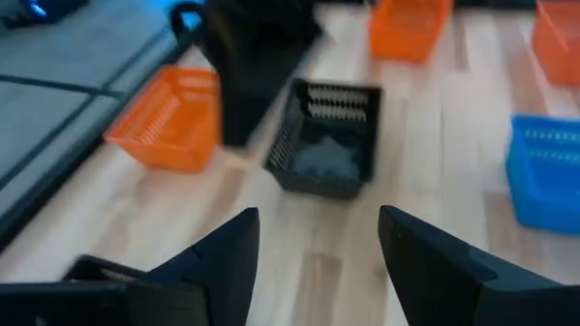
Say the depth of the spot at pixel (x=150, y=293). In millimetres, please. approximately 40mm
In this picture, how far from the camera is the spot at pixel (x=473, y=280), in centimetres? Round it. approximately 6cm
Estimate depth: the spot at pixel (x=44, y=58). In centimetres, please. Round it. approximately 240cm
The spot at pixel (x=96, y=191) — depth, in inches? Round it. approximately 15in
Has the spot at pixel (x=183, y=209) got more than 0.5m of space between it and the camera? no
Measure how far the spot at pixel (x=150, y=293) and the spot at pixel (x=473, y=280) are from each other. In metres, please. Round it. approximately 0.06m
